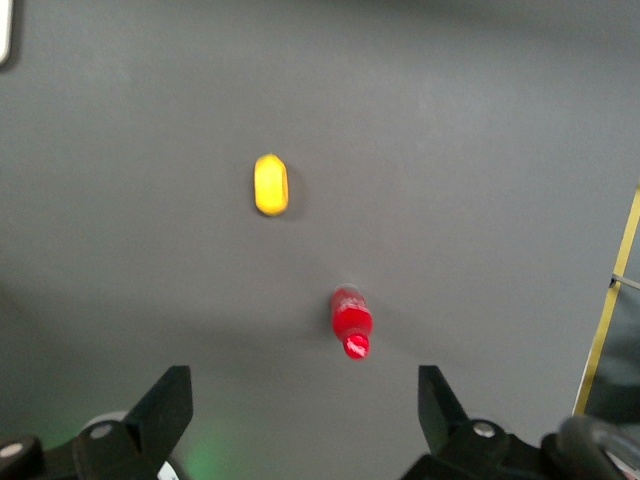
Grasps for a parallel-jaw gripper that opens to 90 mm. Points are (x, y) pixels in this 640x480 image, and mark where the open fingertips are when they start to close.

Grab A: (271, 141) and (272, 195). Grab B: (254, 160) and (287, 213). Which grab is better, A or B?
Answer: B

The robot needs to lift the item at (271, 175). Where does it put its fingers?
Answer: [[250, 184], [294, 185]]

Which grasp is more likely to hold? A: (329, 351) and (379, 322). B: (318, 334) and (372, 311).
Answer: A

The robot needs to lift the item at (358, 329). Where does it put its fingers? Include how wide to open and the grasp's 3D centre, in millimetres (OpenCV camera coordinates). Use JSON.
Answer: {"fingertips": [[322, 333], [383, 336]], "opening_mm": 69, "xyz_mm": [32, 109, 442]}

